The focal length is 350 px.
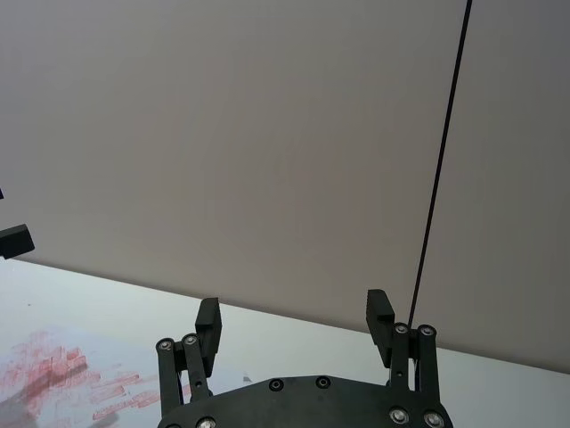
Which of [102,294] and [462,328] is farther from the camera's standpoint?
[102,294]

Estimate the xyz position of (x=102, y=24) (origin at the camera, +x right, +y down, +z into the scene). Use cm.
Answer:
(-20.6, -21.5, 39.4)

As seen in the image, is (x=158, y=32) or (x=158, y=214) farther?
(x=158, y=214)

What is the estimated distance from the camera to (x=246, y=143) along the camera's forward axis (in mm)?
397

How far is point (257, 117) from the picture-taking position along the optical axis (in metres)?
0.382

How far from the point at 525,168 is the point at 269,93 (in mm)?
259

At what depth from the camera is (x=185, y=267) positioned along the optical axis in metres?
0.490

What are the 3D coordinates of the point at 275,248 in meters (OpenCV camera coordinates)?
(-0.010, 0.042, 0.436)

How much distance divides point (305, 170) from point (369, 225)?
9.3 centimetres

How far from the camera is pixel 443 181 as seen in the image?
351mm

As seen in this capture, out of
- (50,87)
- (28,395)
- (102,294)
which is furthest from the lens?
(102,294)

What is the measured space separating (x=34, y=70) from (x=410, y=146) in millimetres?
469

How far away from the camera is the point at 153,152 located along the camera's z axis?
0.436 m

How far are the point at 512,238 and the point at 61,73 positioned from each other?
1.814 feet

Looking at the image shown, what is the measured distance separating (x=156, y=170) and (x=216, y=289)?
0.587 ft

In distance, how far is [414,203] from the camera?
367mm

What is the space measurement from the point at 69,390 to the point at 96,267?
213 millimetres

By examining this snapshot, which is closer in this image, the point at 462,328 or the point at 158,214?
the point at 462,328

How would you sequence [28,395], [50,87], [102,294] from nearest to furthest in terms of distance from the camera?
[28,395], [50,87], [102,294]

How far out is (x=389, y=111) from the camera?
0.342 meters

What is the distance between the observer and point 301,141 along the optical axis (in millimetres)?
378

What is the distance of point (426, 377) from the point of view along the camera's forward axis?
12.0 cm

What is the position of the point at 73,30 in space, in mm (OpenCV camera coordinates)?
(-247, -215, 407)
